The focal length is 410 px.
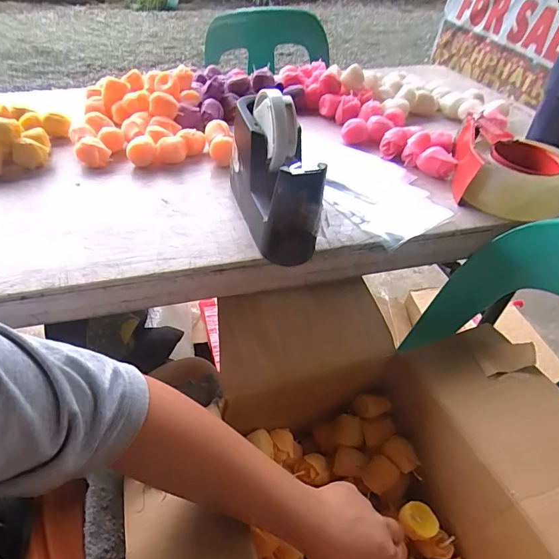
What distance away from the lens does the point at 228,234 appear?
0.46 meters

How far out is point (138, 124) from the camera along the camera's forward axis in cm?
58.0

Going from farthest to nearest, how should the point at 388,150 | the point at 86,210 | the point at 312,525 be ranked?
the point at 388,150, the point at 86,210, the point at 312,525

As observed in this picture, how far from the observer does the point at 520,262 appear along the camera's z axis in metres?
0.52

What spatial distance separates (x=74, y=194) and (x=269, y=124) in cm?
25.6

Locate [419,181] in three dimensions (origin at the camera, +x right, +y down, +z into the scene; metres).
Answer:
(0.182, -0.130, 0.582)

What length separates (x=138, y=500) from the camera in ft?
1.22

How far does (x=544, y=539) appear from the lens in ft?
1.25

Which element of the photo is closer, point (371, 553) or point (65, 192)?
point (371, 553)

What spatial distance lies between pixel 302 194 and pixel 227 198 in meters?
0.16

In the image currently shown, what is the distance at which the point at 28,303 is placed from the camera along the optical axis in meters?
0.37

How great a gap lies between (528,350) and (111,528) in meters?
0.48

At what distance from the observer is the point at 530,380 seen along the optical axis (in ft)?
1.57

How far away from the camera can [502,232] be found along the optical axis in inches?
20.40

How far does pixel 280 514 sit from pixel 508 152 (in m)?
0.51

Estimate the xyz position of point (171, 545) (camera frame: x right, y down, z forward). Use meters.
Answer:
(-0.095, 0.232, 0.336)

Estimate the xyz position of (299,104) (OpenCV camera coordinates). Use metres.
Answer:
(0.030, -0.308, 0.746)

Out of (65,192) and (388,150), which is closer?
(65,192)

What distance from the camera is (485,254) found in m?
0.53

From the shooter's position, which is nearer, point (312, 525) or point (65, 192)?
point (312, 525)

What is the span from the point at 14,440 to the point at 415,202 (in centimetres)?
49.2

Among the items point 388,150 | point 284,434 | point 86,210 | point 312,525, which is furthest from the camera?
point 388,150

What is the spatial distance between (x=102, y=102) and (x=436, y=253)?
54.5cm
